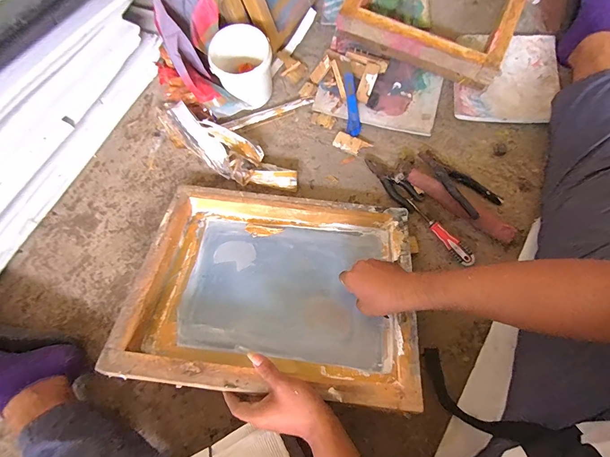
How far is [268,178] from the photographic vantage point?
689 mm

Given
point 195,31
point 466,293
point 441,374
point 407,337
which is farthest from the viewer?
point 195,31

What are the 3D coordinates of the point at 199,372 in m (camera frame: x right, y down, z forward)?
(-0.147, 0.202, 0.462)

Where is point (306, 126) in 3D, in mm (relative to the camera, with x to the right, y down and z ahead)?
(4, -228, 740)

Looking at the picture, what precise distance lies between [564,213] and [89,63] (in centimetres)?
90.4

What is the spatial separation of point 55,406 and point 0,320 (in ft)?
0.723

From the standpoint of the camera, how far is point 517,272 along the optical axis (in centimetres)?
39.1

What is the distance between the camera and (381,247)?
0.645 m

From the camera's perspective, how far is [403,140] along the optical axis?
0.734 meters

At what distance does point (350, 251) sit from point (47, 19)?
639 millimetres

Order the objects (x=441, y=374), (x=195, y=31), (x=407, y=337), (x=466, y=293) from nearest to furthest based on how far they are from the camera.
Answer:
(x=466, y=293), (x=407, y=337), (x=441, y=374), (x=195, y=31)

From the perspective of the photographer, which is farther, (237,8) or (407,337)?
(237,8)

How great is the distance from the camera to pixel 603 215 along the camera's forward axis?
0.498 m

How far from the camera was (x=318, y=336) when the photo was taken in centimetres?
53.3

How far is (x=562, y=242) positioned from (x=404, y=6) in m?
0.637

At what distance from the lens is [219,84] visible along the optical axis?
70.3cm

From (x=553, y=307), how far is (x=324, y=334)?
0.308 m

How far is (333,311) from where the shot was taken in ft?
1.836

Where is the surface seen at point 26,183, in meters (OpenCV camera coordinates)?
(-0.533, -0.086, 0.633)

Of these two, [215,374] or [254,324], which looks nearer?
[215,374]

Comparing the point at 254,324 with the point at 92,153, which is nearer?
the point at 254,324

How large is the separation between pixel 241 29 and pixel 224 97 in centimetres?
13.3

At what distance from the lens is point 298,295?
22.35 inches
